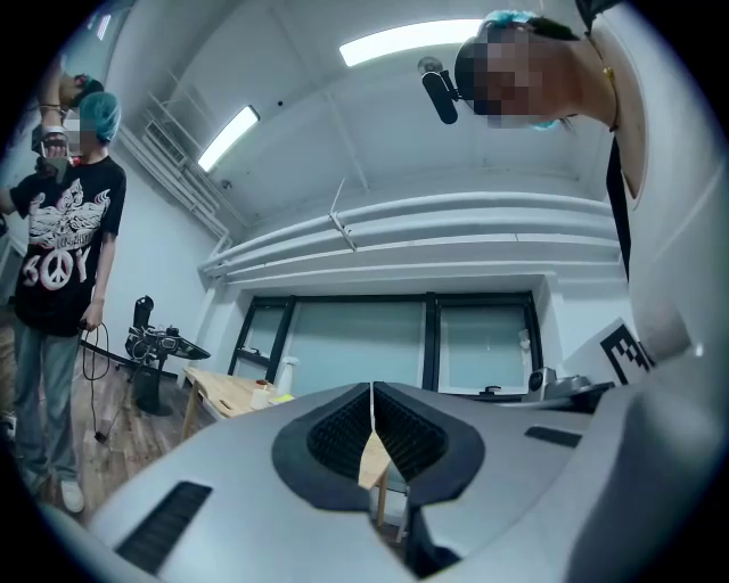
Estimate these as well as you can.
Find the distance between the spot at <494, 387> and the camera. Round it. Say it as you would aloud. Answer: one hundred one centimetres
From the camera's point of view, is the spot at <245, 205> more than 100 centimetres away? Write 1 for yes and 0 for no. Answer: 1
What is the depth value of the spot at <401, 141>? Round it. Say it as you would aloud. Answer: one hundred forty-eight centimetres
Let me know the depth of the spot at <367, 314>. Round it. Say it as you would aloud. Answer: one hundred seventy centimetres
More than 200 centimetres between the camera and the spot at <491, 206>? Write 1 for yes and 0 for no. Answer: 0
